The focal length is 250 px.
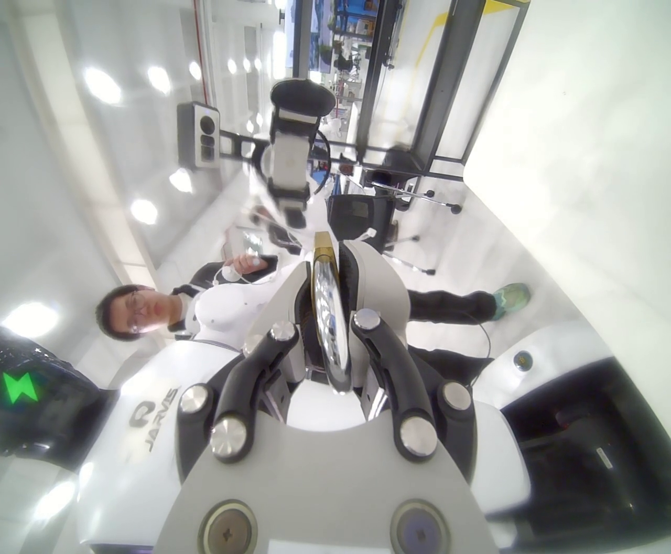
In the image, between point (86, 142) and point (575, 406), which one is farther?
point (86, 142)

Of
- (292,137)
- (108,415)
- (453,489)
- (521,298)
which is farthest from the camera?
(521,298)

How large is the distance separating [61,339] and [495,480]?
3.943m

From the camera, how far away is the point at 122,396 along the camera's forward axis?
336 millimetres

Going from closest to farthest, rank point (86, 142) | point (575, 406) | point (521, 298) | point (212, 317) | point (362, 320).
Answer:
1. point (362, 320)
2. point (212, 317)
3. point (575, 406)
4. point (521, 298)
5. point (86, 142)

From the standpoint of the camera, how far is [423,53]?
261.3 cm

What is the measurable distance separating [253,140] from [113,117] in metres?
3.869

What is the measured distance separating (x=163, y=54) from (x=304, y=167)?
14.902 feet

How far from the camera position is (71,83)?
86.00 inches

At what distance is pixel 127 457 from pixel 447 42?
1.610 metres

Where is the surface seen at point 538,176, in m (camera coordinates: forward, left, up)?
(0.331, -0.280, 0.125)

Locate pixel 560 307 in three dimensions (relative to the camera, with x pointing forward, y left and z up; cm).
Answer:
(86.6, -81.5, -14.3)

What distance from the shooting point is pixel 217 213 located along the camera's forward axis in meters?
4.622

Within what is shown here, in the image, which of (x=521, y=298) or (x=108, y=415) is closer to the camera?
(x=108, y=415)

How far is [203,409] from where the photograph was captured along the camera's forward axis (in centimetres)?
6.7

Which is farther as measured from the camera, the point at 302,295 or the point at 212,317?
the point at 212,317

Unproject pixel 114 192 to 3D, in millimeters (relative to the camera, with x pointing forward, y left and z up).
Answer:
(2770, 2518, 862)

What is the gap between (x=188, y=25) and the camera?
10.889ft

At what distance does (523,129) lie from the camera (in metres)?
0.363

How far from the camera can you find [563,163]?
0.291 metres

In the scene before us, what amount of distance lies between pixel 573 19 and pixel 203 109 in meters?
0.465

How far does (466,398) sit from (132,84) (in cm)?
442.9

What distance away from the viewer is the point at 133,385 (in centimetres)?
34.5
